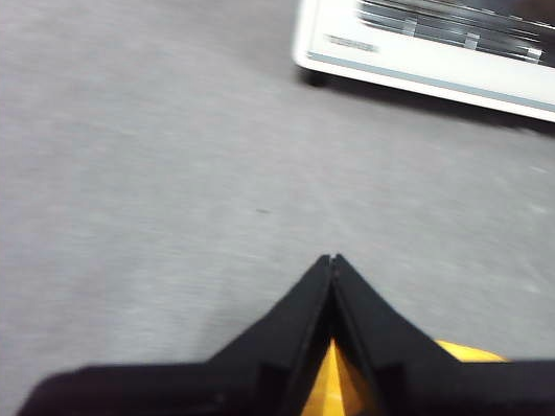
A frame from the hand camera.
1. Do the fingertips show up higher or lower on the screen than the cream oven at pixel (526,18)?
lower
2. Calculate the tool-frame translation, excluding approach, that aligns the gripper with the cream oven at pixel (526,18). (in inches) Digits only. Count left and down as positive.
-5.7, -2.2
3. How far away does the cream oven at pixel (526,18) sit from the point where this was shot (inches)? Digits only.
14.1
